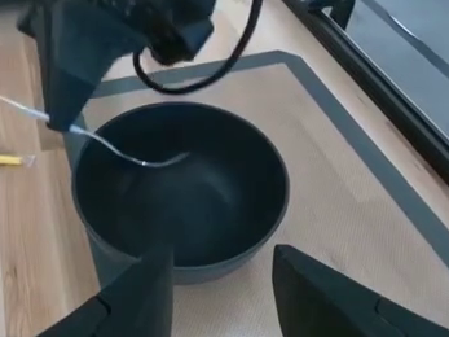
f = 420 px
| the black bowl at 202,205 fingertip range | 237 mm |
